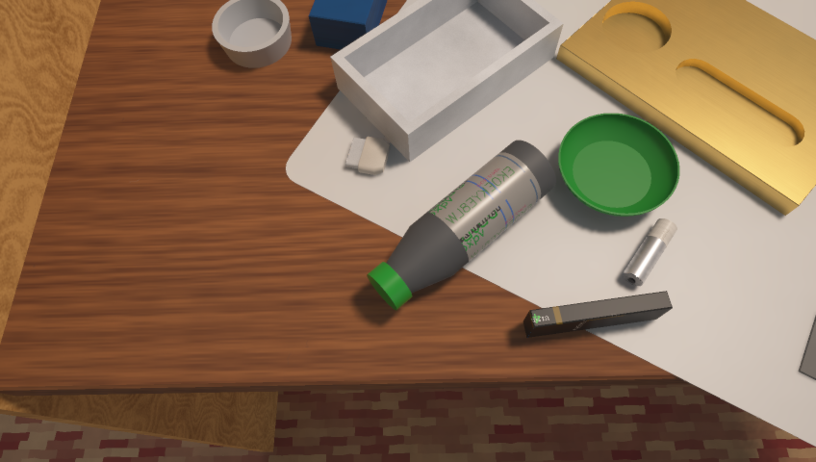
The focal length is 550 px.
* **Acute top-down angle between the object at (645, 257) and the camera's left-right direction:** 52°
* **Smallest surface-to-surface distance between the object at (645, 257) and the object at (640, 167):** 0.9 cm
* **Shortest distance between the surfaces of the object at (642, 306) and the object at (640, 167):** 5.6 cm
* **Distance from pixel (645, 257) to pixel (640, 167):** 7.5 cm
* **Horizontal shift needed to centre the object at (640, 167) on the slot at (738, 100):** 11.2 cm
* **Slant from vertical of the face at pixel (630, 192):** 90°
